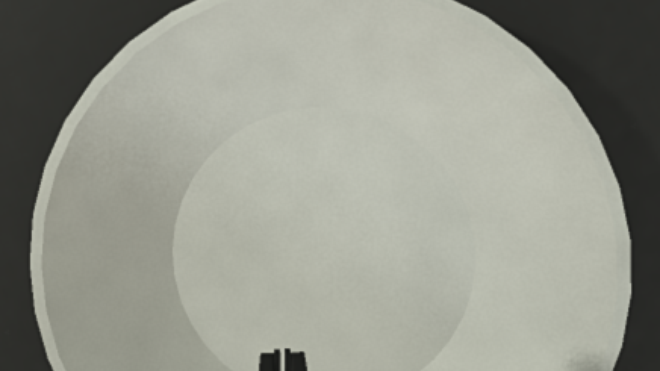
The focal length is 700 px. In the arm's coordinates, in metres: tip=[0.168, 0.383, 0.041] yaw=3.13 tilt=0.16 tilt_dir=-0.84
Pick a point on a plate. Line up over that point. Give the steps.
Plate: at (336, 243)
Spot straight below the gripper: (311, 247)
Error right in the image: about 0.006 m
Error up in the image: about 0.001 m
Image right, in the arm's axes = (cos(yaw), sin(yaw)) = (cos(3.13), sin(3.13)) = (-1.000, 0.012)
Image up, in the arm's axes = (-sin(yaw), cos(yaw)) = (-0.012, -1.000)
Move = error right * image right + error up * image up = 0.006 * (-1.000, 0.012) + 0.001 * (-0.012, -1.000) = (-0.006, -0.001) m
Goal = tip + move = (0.168, 0.383) + (-0.006, -0.001) = (0.162, 0.382) m
Distance to move = sqrt((-0.006)^2 + (-0.001)^2) = 0.006 m
Lined up before moving (within 0.02 m)? 0.006 < 0.02, so yes
